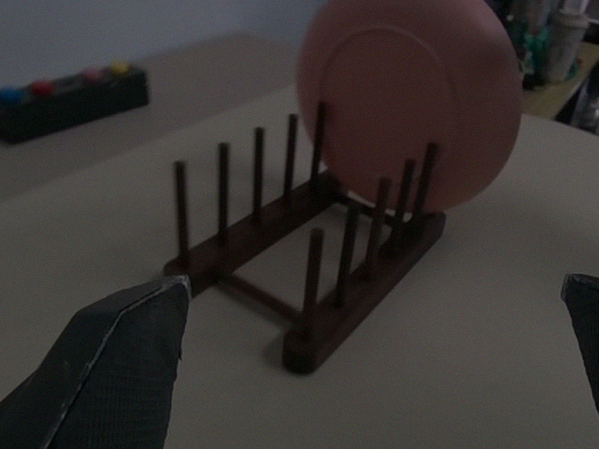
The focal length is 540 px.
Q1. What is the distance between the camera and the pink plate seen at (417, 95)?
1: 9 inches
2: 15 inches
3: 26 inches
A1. 2

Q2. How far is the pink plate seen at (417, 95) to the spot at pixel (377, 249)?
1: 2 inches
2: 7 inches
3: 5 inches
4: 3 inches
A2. 3

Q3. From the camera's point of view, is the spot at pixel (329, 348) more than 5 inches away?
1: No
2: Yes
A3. 2

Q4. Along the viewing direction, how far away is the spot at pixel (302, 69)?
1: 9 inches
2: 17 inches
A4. 2

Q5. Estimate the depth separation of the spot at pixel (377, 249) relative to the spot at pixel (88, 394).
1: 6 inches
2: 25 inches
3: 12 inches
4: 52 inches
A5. 3

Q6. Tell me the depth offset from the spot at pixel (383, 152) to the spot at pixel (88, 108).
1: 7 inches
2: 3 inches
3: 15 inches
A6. 1

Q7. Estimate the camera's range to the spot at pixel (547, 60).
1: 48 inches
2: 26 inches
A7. 1

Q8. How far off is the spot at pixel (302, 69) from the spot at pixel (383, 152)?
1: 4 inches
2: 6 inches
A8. 1

